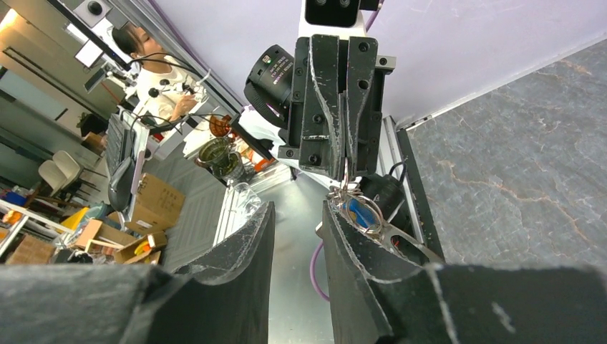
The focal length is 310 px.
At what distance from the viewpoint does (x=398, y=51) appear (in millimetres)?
654

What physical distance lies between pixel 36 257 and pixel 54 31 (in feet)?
9.604

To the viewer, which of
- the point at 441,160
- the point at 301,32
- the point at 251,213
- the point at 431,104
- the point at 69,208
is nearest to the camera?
the point at 301,32

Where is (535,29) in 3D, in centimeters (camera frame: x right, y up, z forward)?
(46.1, 28.4, 60.4)

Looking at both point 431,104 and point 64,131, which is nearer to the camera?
point 431,104

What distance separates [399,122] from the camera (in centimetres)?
75.2

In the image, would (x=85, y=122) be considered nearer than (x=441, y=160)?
No

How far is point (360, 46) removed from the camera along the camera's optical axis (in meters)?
0.225

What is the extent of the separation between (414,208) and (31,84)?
5651 millimetres

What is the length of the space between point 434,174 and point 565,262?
0.249 metres

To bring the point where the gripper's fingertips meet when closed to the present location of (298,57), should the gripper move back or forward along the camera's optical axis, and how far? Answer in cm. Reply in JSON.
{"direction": "forward", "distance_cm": 8.5}

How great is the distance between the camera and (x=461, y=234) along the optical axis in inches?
20.24

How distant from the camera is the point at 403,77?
70.0cm

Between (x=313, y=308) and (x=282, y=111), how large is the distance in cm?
43.4

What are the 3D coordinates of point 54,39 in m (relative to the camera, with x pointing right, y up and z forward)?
(-3.220, 1.727, 3.974)

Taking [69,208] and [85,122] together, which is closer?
[69,208]

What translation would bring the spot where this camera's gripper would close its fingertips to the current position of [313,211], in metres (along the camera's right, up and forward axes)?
(0.030, -0.076, 0.604)

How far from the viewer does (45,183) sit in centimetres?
442.8

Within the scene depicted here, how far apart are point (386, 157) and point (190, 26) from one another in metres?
0.505

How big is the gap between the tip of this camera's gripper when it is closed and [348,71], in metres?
0.115

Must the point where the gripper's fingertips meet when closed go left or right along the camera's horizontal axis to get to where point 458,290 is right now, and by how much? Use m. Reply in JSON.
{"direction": "right", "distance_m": 0.018}

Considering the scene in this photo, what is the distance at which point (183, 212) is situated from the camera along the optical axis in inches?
114.43

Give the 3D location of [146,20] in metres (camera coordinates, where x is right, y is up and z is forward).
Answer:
(-0.307, 0.299, 0.602)

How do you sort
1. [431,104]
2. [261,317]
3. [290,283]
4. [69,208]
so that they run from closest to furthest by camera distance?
[261,317], [290,283], [431,104], [69,208]

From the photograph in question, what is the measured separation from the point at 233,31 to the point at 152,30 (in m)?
0.160

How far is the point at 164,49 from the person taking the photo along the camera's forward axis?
63.8cm

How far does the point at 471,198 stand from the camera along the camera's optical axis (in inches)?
21.18
